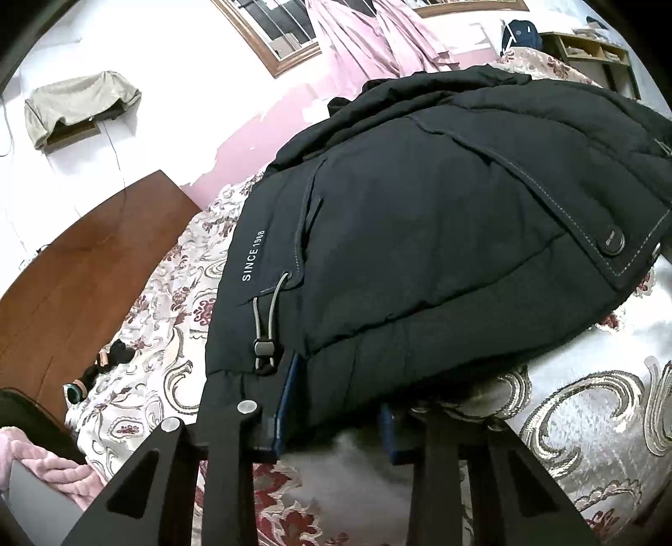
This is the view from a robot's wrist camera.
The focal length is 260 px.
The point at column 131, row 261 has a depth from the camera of 0.844 meters.
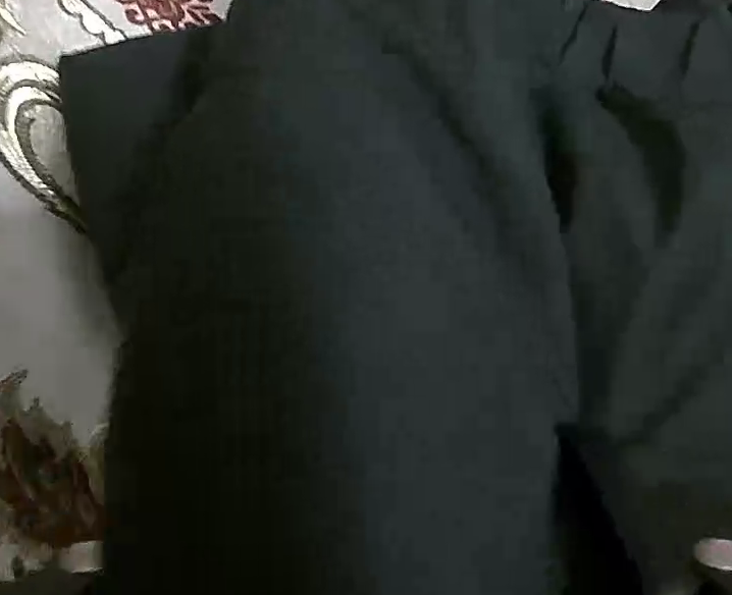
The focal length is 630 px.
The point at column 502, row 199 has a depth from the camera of 0.126 meters.
